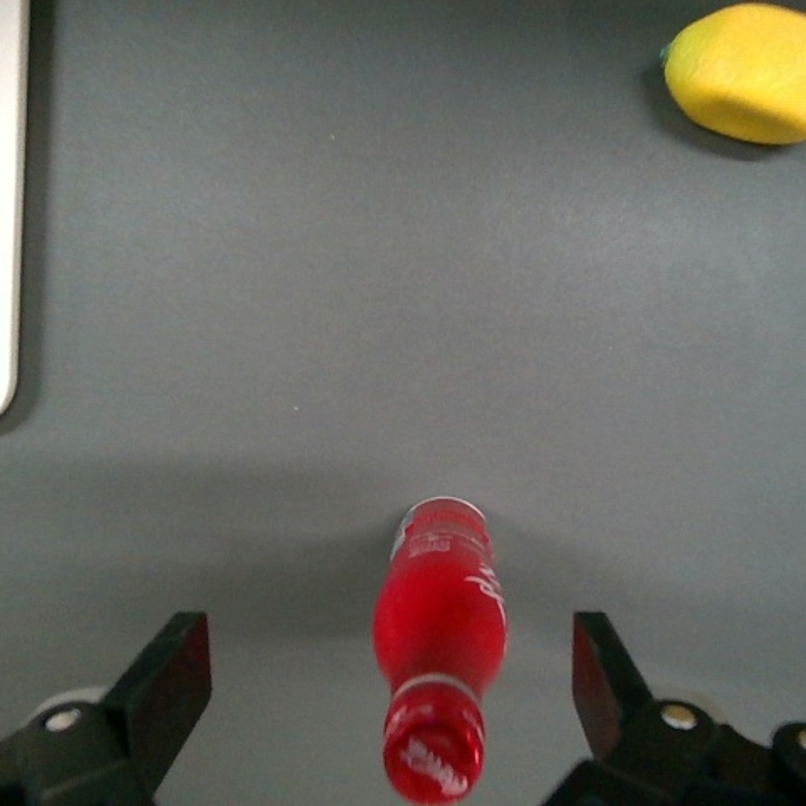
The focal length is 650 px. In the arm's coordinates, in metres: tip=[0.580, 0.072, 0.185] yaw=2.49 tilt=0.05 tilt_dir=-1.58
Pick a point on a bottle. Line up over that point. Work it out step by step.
Bottle: at (442, 620)
Spot straight below the gripper: (419, 471)
Error right in the image ≈ 0.013 m
Error up in the image ≈ -0.025 m
Image right, in the arm's axes = (cos(yaw), sin(yaw)) = (cos(2.49), sin(2.49)) = (-0.795, 0.606)
Image up, in the arm's axes = (-sin(yaw), cos(yaw)) = (-0.606, -0.795)
Move = error right · image right + error up · image up = 0.013 · (-0.795, 0.606) + (-0.025) · (-0.606, -0.795) = (0.005, 0.028) m
New position = tip + move = (0.580, 0.072) + (0.005, 0.028) = (0.585, 0.100) m
Distance to move = √(0.005² + 0.028²) = 0.028 m
Lined up to begin with (within 0.02 m)? 0.028 ≥ 0.02, so no
